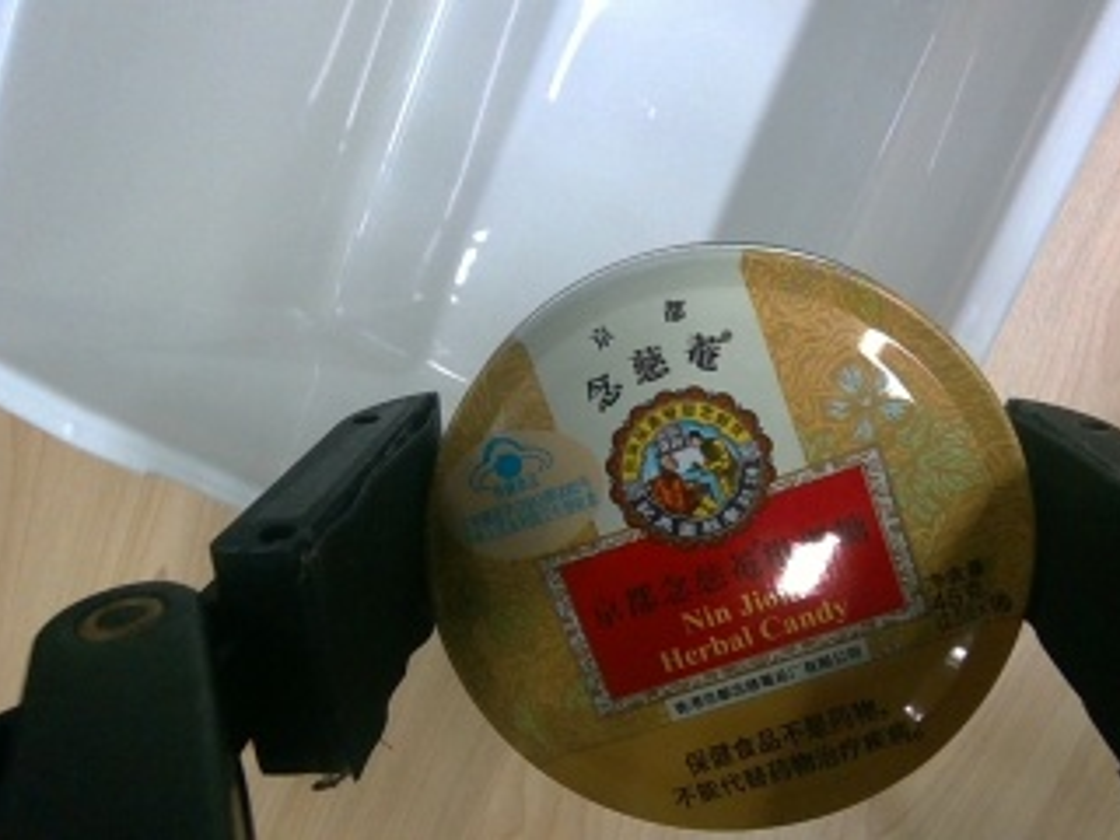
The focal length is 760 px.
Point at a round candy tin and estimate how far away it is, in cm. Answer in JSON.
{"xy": [733, 544], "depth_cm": 8.4}
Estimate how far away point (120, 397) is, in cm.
14.6
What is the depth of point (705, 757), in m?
0.087
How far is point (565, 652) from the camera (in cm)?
8.6
